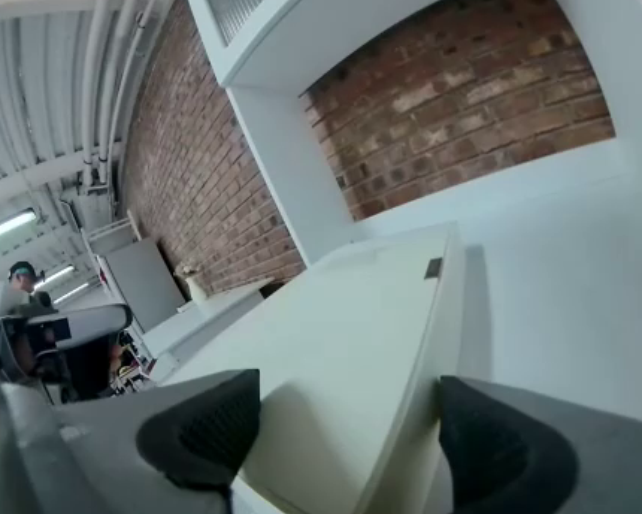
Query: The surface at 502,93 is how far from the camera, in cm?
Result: about 36.2 centimeters
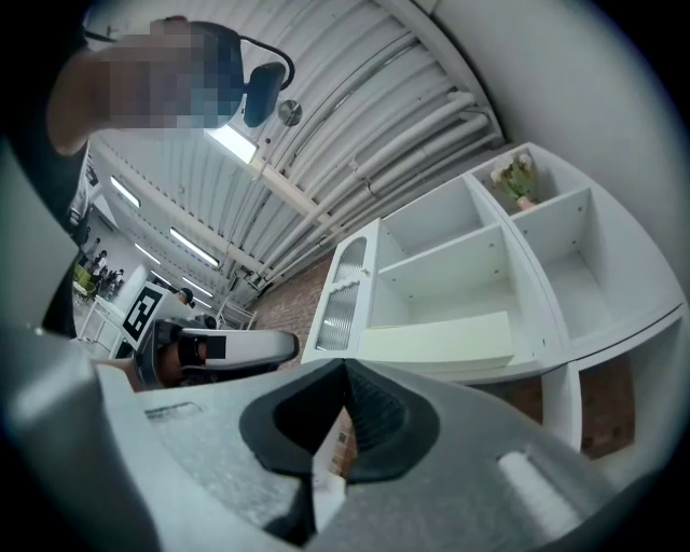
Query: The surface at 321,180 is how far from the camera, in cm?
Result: about 164.3 centimeters
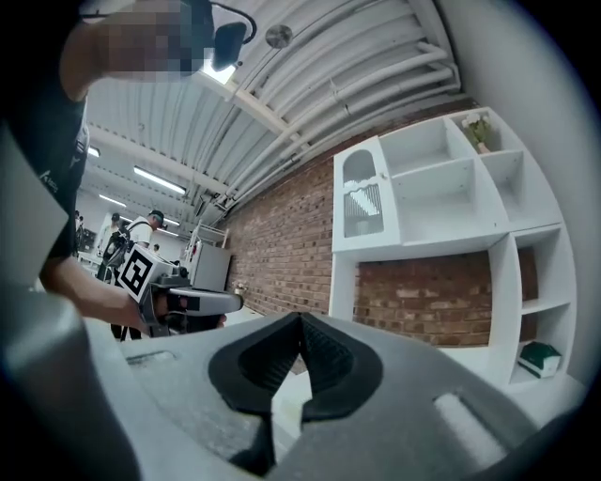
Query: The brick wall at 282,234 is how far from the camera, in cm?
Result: about 155.9 centimeters
